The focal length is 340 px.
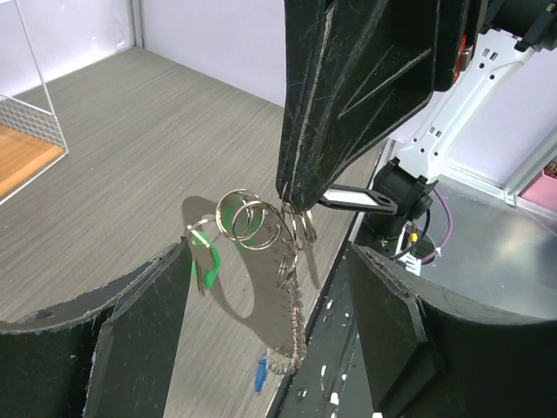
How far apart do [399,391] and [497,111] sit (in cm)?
76.4

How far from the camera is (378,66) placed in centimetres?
13.2

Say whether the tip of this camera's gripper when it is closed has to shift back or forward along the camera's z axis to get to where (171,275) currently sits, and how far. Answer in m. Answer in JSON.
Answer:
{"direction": "back", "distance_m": 0.031}

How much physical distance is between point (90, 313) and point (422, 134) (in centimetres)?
47.5

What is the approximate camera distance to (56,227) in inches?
19.24

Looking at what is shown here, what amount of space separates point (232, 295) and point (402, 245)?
310mm

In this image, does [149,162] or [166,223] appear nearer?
[166,223]

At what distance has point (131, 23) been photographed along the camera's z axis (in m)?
0.88

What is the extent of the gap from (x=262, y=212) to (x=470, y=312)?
0.08 meters

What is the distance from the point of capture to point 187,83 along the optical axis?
82.7cm

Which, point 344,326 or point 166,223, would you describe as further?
point 166,223

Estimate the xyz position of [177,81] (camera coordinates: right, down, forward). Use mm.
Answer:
(-246, -314, 824)

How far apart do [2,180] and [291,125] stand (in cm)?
57.0

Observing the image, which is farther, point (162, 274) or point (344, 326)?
point (344, 326)

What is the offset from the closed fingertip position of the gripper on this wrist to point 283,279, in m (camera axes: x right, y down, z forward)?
(0.005, 0.012, 0.002)

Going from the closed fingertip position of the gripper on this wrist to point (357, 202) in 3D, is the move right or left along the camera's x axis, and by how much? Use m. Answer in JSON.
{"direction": "right", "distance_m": 0.038}

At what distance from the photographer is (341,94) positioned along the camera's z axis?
0.386 ft

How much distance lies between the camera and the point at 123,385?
0.260 ft

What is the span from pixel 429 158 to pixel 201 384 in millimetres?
407

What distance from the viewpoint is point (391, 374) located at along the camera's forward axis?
3.83 inches

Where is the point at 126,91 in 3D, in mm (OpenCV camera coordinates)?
(-339, -266, 753)

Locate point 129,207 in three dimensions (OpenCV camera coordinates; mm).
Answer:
(-238, -5, 539)

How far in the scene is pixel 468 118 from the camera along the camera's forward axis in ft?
1.40

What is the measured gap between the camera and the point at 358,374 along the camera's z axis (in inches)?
16.85

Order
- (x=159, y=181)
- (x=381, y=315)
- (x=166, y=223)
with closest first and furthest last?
(x=381, y=315), (x=166, y=223), (x=159, y=181)

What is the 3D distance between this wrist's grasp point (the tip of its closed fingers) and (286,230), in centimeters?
1.9

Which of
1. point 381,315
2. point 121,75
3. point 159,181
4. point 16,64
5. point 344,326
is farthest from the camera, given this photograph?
point 121,75
